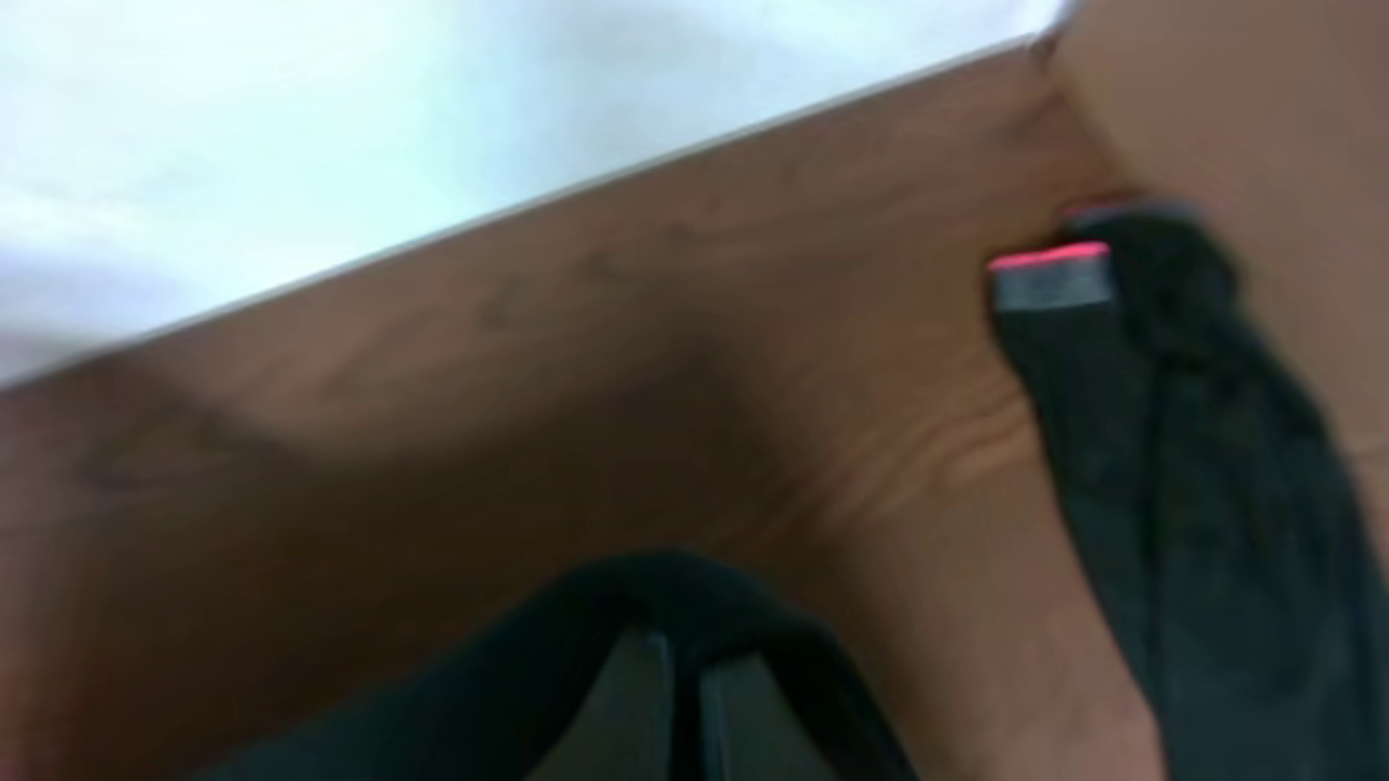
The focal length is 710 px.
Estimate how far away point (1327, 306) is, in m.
0.47
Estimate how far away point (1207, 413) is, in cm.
49.1
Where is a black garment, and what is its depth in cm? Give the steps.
Pixel: (1203, 484)
Edges: (1082, 555), (1336, 456)
Apparent span = √((1336 − 1082)² + (555 − 456)²) = 273 px
Actual span ≈ 18.3 cm
Distance = focal length × actual span ÷ apparent span = 710 × 18.3 ÷ 273 = 47.6 cm
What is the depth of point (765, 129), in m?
0.63
